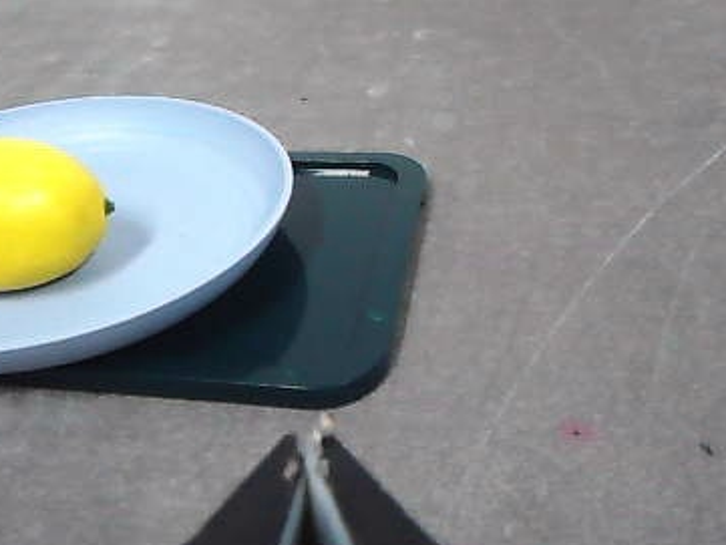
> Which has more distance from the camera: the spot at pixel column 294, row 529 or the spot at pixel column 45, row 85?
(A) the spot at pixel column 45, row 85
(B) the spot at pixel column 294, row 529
A
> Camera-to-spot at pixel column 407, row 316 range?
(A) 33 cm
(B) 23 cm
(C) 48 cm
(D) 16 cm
A
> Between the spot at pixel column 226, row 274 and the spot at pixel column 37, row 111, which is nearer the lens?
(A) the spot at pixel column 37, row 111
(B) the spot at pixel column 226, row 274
B
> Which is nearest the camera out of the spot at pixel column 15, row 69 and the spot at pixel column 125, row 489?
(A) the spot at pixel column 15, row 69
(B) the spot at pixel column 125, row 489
B
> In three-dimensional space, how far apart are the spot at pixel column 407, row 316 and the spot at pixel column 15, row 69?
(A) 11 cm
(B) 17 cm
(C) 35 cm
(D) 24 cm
C
